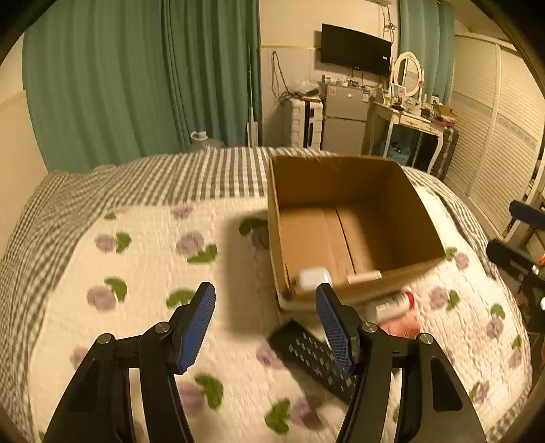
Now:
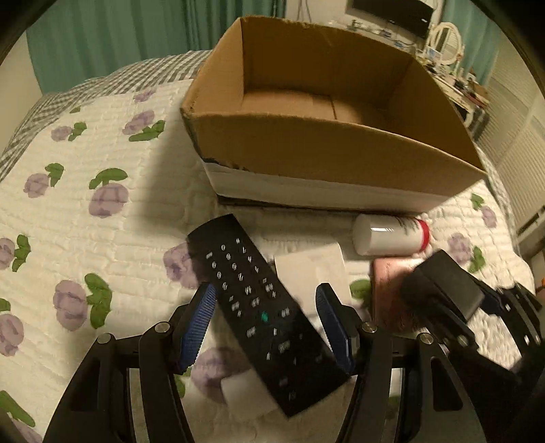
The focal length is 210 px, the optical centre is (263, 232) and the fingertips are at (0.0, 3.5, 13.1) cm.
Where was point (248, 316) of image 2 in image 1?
[326, 375]
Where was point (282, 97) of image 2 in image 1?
[303, 216]
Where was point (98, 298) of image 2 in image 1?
[211, 389]
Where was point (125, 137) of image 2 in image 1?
[181, 257]
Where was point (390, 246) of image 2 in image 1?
[389, 317]
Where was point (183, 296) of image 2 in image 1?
[276, 374]
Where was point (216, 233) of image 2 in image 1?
[289, 333]
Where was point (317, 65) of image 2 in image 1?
[326, 186]
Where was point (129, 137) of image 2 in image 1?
[186, 259]
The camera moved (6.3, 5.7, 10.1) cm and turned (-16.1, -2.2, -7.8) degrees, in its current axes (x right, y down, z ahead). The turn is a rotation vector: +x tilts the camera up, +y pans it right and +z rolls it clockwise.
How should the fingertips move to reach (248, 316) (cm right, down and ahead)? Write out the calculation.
In image 1: (326, 375)
Lens distortion: too large to triangulate
Estimated depth ~ 11.5 cm
Right of the camera ~ -0.9 cm
Down from the camera ~ 4.9 cm
Offset = (right, down, depth) - fingertips = (-0.9, 4.9, 11.5) - (0.0, 3.5, 13.1) = (-0.9, 1.4, -1.6) cm
Is that point where the fingertips would close? yes
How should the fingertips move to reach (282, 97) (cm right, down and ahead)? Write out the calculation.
In image 1: (303, 216)
Lens distortion: too large to triangulate
Estimated depth ~ 22.5 cm
Right of the camera ~ 2.4 cm
Down from the camera ~ -17.1 cm
Offset = (right, down, depth) - fingertips = (2.4, -17.1, 22.5) - (0.0, 3.5, 13.1) = (2.4, -20.6, 9.4) cm
Is that point where the fingertips would close? no
